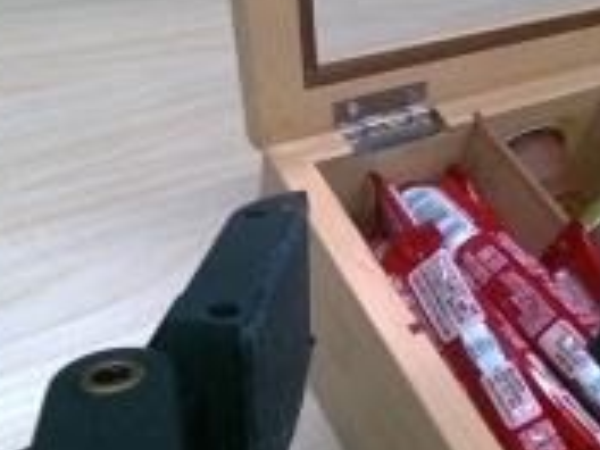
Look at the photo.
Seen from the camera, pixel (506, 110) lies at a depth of 26.9 centimetres.
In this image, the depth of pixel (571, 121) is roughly 29.1 centimetres.
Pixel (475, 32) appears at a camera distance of 27.1 centimetres.
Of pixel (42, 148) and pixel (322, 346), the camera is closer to pixel (322, 346).
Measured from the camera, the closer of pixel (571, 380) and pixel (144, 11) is pixel (571, 380).
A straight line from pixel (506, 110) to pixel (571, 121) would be 4.0 centimetres long.
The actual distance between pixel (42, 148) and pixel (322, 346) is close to 16.6 centimetres.
